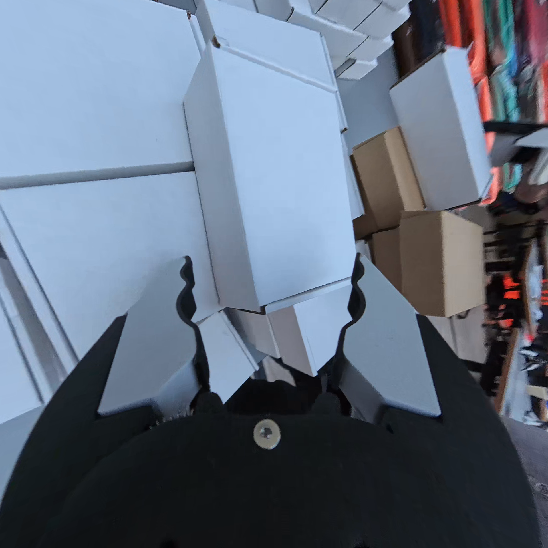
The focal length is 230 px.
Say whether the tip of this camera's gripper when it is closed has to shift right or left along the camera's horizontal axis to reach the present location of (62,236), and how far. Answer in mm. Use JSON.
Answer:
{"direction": "left", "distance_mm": 115}

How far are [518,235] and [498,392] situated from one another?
3072 mm

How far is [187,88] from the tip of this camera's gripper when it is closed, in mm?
138

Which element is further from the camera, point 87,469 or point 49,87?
point 49,87

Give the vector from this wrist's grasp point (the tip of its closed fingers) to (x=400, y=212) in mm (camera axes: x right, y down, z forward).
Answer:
(140, -54, 101)

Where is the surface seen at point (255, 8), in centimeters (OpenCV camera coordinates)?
(-2.7, -39.3, 34.1)

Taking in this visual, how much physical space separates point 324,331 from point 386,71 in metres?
0.855

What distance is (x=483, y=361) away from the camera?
3935mm

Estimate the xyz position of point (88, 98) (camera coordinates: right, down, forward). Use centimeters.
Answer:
(-10.8, -10.2, 13.4)

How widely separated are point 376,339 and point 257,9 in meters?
0.496

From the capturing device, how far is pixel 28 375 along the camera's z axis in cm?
15.1

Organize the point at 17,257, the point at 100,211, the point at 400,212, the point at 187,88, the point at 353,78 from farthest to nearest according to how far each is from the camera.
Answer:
the point at 353,78, the point at 400,212, the point at 187,88, the point at 100,211, the point at 17,257

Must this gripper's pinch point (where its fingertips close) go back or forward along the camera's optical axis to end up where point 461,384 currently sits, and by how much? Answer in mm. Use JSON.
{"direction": "back", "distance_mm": 90}

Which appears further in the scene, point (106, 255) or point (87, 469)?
point (106, 255)

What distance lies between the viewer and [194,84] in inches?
5.73

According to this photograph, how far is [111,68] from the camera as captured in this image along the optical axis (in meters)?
0.142

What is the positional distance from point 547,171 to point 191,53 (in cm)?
40.8

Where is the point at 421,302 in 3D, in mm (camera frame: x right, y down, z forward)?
(151, 29, 236)

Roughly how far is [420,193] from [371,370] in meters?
0.309

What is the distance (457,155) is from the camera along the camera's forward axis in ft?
0.822

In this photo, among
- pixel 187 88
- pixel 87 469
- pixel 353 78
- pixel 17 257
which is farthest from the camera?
pixel 353 78

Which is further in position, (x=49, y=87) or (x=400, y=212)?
(x=400, y=212)

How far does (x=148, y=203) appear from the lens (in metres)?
0.151

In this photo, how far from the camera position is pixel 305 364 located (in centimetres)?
24.3

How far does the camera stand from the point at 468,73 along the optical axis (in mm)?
256

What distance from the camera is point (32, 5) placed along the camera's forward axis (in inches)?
4.78
